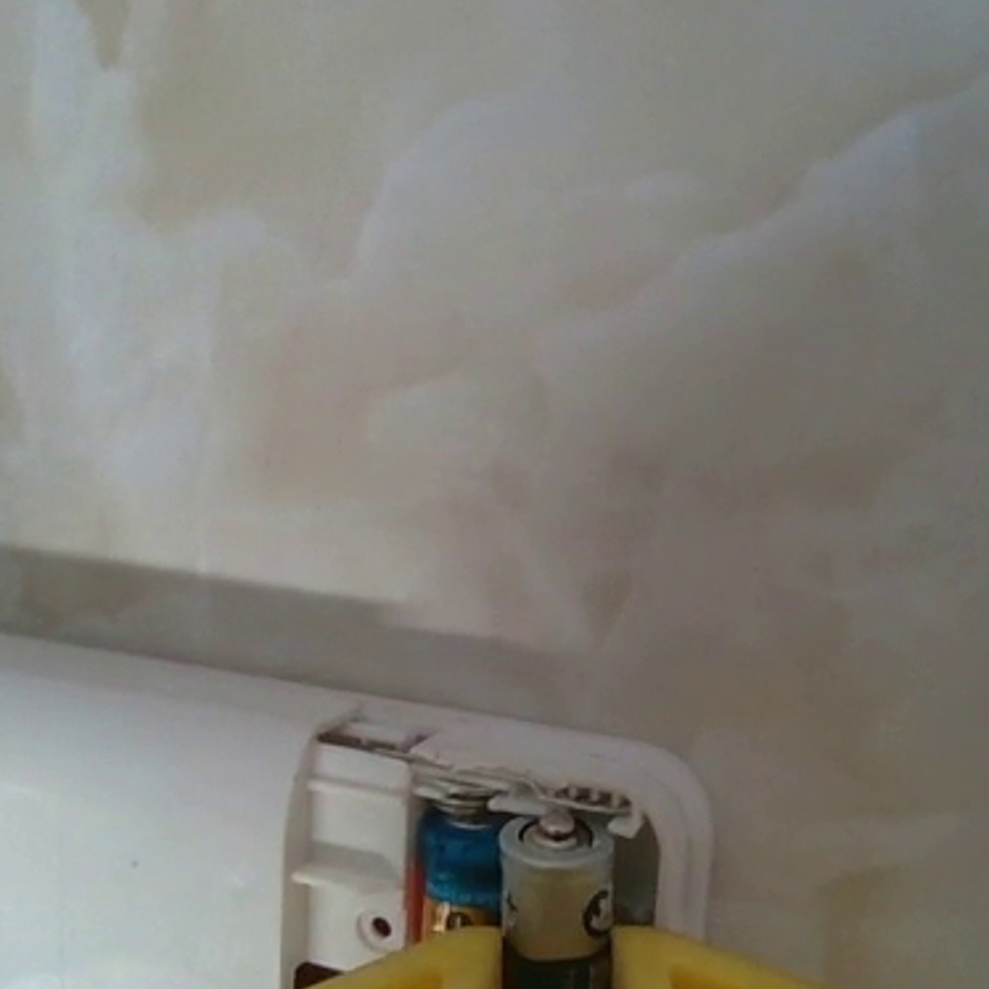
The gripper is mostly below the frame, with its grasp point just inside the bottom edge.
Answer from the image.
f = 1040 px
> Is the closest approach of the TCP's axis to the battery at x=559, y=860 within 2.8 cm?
yes
